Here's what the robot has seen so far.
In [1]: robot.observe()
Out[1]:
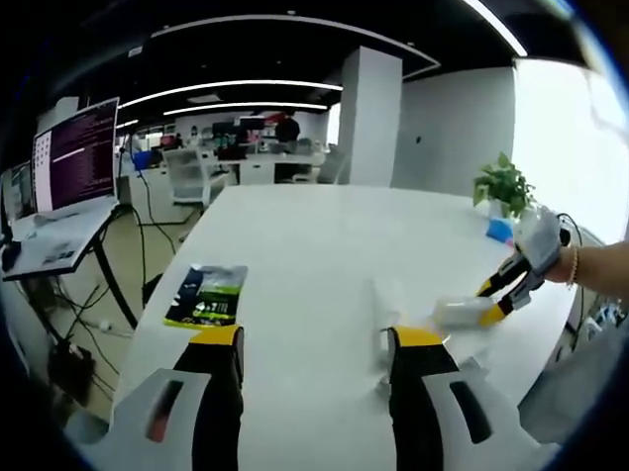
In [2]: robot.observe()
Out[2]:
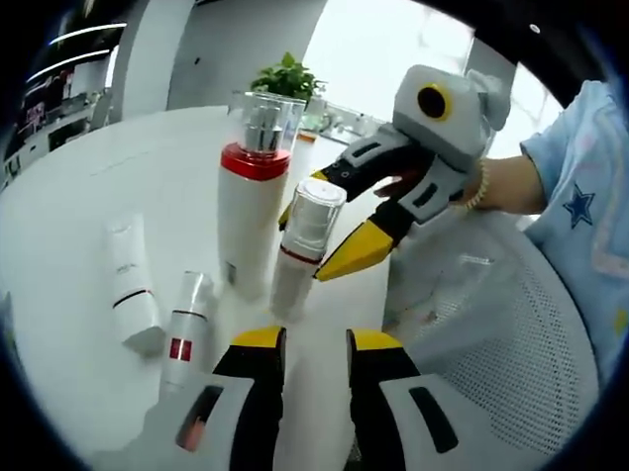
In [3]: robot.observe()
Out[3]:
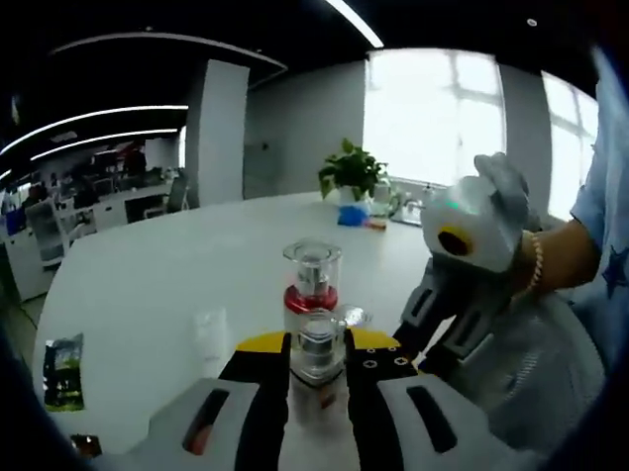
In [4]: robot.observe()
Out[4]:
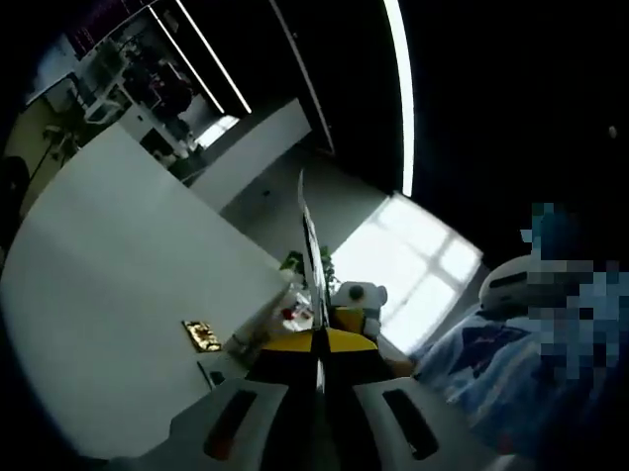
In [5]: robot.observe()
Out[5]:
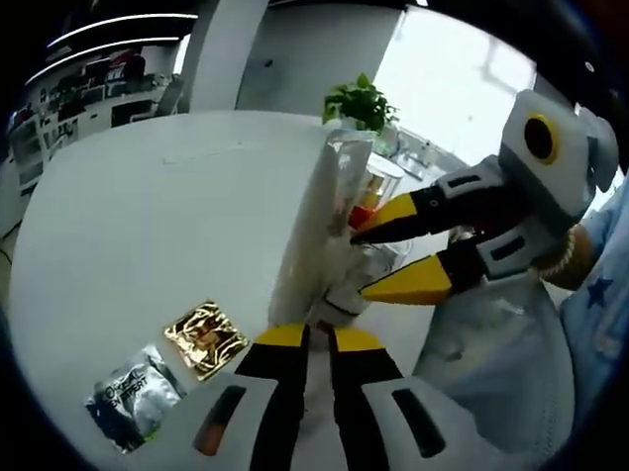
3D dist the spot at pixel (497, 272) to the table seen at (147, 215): 15.3 in
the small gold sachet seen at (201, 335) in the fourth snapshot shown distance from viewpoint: 11.5 in
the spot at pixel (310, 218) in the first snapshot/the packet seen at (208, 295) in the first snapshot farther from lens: the spot at pixel (310, 218) in the first snapshot
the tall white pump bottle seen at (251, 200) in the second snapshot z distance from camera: 4.7 in
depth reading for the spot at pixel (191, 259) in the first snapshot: 15.2 in
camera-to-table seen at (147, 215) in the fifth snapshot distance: 9.6 in
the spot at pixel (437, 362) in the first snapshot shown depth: 2.6 in
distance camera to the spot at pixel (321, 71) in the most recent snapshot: 86.7 in
